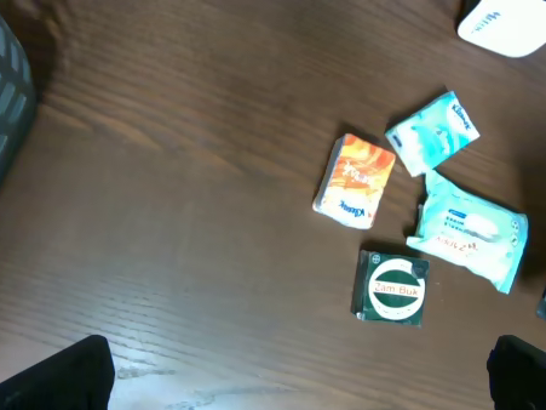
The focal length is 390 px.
In this image, how far are the gripper's fingertips from the teal wipes pouch at x=472, y=234?
A: 100 cm B: 57 cm C: 32 cm D: 18 cm
Answer: C: 32 cm
In this image, how far are the gripper's fingertips from the orange packet?
A: 50 cm B: 7 cm C: 26 cm D: 14 cm
Answer: C: 26 cm
In this image, how far are the gripper's fingertips from the small teal pack at x=427, y=138?
A: 15 cm B: 32 cm
Answer: B: 32 cm
